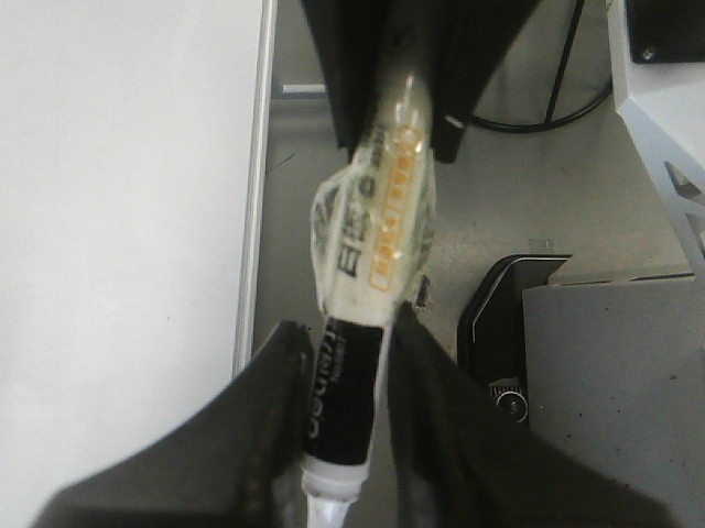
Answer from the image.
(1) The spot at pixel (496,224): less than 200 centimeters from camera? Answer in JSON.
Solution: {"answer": true}
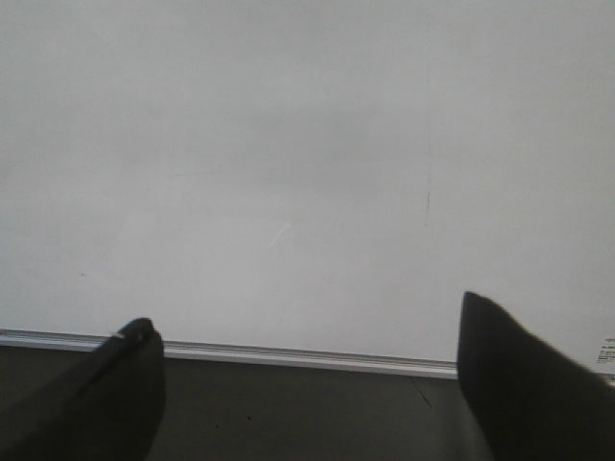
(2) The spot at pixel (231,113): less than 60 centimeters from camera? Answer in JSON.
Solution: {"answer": true}
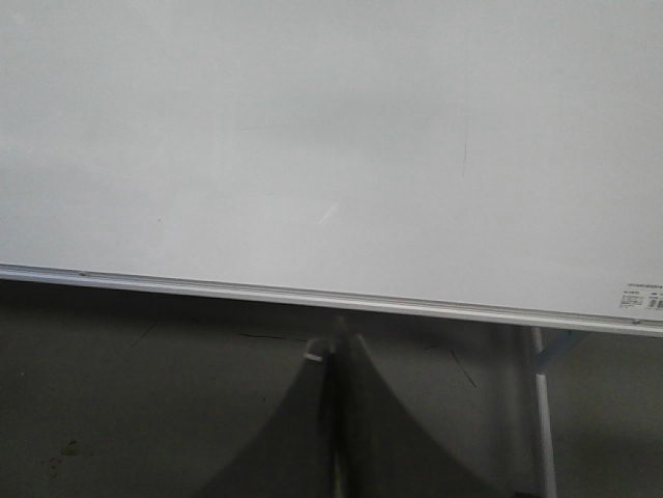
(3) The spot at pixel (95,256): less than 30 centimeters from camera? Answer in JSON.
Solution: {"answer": false}
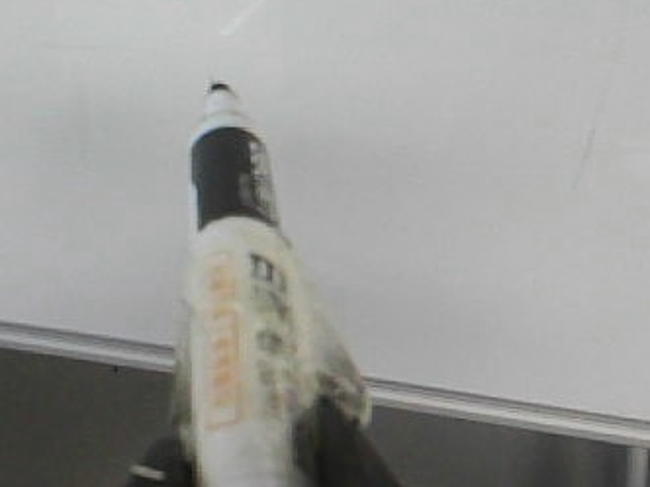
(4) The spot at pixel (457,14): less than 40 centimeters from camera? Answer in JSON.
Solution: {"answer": true}
